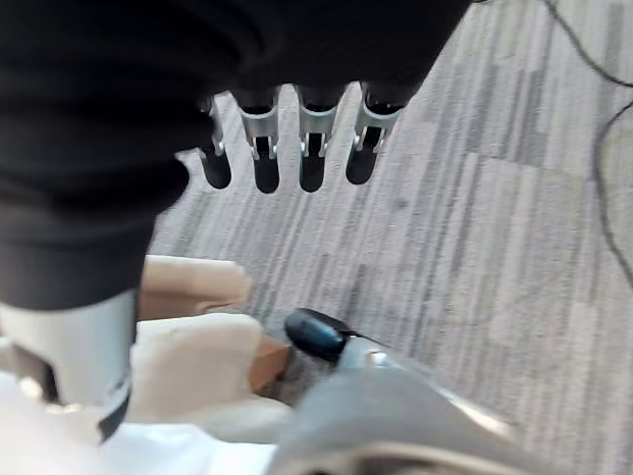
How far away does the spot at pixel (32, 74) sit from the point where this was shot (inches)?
1.6
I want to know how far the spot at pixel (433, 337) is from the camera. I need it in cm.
53.5
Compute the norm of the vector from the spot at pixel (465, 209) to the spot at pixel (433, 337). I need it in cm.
23.8
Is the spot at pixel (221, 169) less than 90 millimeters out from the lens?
Nope
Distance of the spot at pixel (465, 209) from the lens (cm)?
59.2
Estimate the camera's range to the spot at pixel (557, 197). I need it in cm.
58.3
